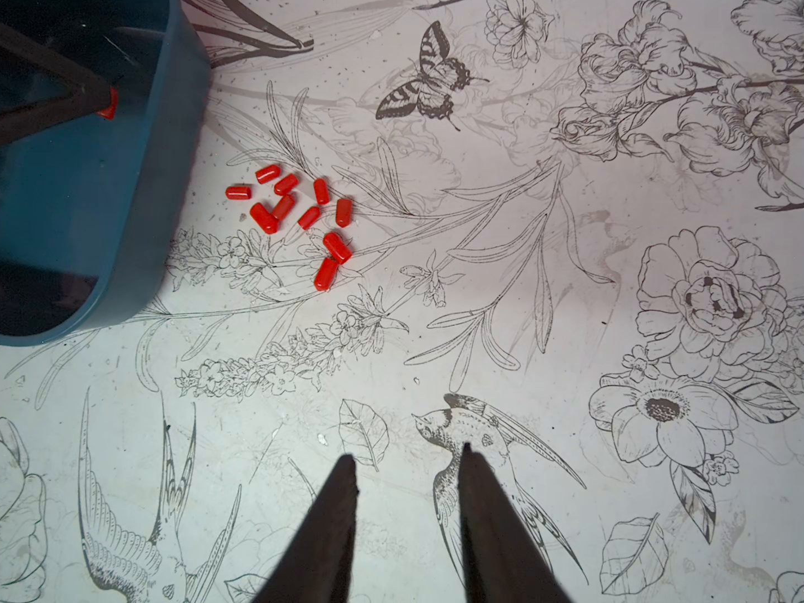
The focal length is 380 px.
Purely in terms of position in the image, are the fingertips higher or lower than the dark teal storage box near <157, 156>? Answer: lower
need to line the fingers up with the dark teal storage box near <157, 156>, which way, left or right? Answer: left
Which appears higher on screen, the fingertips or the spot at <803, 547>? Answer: the fingertips
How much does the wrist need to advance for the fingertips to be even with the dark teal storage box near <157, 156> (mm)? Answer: 181mm
